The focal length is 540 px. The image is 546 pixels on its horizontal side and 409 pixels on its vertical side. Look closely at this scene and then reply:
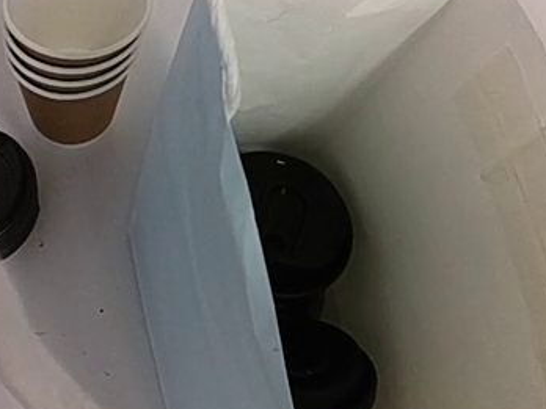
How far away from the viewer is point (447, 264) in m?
0.24

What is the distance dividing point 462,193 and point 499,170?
2.4 cm

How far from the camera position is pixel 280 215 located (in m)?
0.27

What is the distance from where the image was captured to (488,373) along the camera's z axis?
0.22 meters

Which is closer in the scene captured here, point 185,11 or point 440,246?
point 440,246

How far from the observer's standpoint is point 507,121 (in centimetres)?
20.0

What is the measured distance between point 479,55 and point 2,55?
14.40 inches

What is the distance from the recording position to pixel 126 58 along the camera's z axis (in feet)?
0.99

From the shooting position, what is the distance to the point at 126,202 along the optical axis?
379 millimetres

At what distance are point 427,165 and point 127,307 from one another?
0.22 m

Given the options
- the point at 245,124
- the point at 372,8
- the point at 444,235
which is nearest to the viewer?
the point at 372,8

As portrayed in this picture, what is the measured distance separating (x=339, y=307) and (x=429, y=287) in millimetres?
79

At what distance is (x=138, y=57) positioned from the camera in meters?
0.43

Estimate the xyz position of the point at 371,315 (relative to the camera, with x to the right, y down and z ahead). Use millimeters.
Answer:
(55, 63, 294)

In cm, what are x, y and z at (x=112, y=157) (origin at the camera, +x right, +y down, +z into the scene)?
(-12.1, -3.5, 38.9)

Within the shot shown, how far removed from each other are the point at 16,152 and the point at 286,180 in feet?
0.61

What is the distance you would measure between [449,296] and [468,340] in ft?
0.07

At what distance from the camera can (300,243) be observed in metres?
0.27

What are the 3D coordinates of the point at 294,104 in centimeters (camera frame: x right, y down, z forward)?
(1.0, -5.0, 26.2)

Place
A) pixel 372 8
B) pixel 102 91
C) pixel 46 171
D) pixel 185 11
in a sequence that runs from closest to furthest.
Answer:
pixel 372 8
pixel 102 91
pixel 46 171
pixel 185 11

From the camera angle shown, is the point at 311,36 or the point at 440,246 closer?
the point at 311,36

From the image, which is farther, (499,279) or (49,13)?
(49,13)

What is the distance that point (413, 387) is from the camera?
26.5cm
